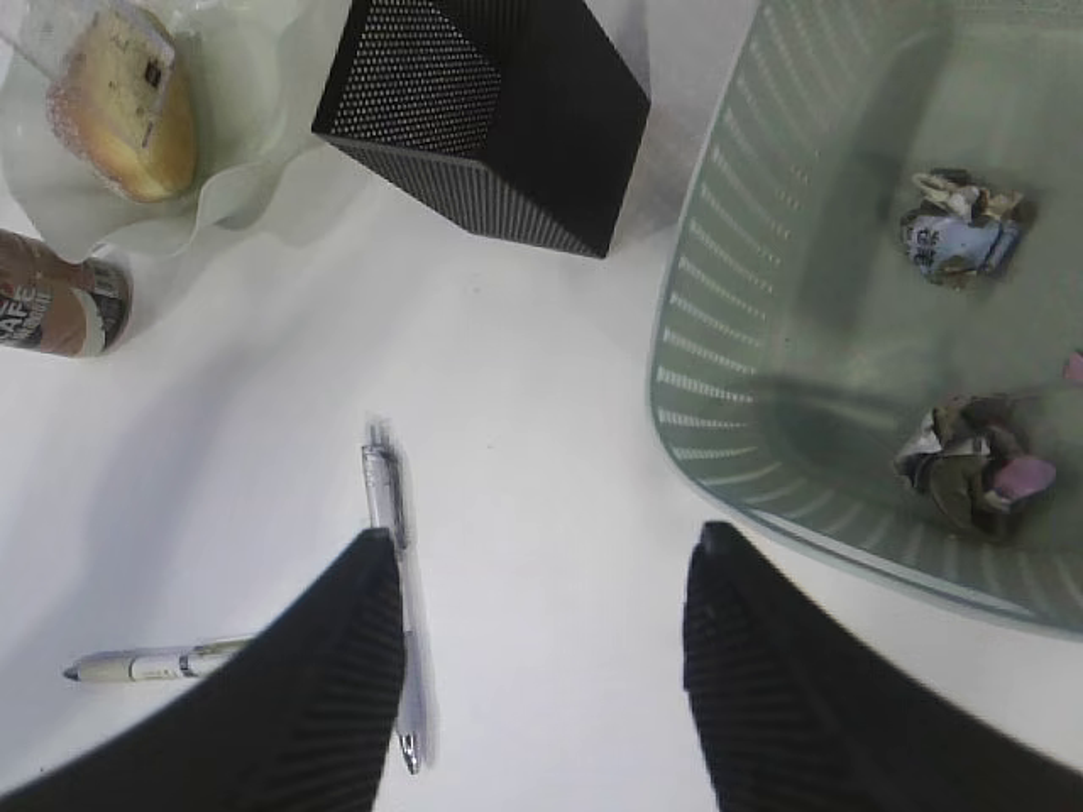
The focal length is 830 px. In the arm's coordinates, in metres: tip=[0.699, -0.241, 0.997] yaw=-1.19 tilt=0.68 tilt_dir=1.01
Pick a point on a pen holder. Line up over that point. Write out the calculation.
Pen holder: at (501, 110)
Where the gripper would land: (710, 509)
Offset right in the image: about -0.060 m
Offset up in the image: about 0.120 m
Image right, in the arm's axes = (cos(yaw), sin(yaw)) = (cos(-1.19), sin(-1.19)) = (0.372, -0.928)
Image up, in the arm's axes = (-sin(yaw), cos(yaw)) = (0.928, 0.372)
Move = offset right * image right + offset up * image up = -0.060 * (0.372, -0.928) + 0.120 * (0.928, 0.372) = (0.089, 0.100) m
Goal = tip + move = (0.699, -0.241) + (0.089, 0.100) = (0.788, -0.141) m
Length of the move = sqrt(0.089^2 + 0.100^2) = 0.134 m
Lined up to begin with (within 0.02 m)? 0.134 >= 0.02, so no
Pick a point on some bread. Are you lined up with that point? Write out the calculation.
Bread: at (104, 97)
Where the gripper would land: (710, 509)
Offset right in the image: about -0.311 m
Offset up in the image: about 0.197 m
Image right, in the arm's axes = (cos(yaw), sin(yaw)) = (cos(-1.19), sin(-1.19)) = (0.372, -0.928)
Image up, in the arm's axes = (-sin(yaw), cos(yaw)) = (0.928, 0.372)
Move = offset right * image right + offset up * image up = -0.311 * (0.372, -0.928) + 0.197 * (0.928, 0.372) = (0.067, 0.362) m
Goal = tip + move = (0.699, -0.241) + (0.067, 0.362) = (0.766, 0.121) m
Length of the move = sqrt(0.067^2 + 0.362^2) = 0.368 m
Lined up (within 0.02 m)? 0.368 >= 0.02, so no
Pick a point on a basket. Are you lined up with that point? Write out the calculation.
Basket: at (806, 345)
Where the gripper would land: (710, 509)
Offset right in the image: about 0.016 m
Offset up in the image: about 0.055 m
Image right, in the arm's axes = (cos(yaw), sin(yaw)) = (cos(-1.19), sin(-1.19)) = (0.372, -0.928)
Image up, in the arm's axes = (-sin(yaw), cos(yaw)) = (0.928, 0.372)
Move = offset right * image right + offset up * image up = 0.016 * (0.372, -0.928) + 0.055 * (0.928, 0.372) = (0.057, 0.006) m
Goal = tip + move = (0.699, -0.241) + (0.057, 0.006) = (0.756, -0.235) m
Length of the move = sqrt(0.057^2 + 0.006^2) = 0.057 m
Lined up (within 0.02 m)? 0.057 >= 0.02, so no
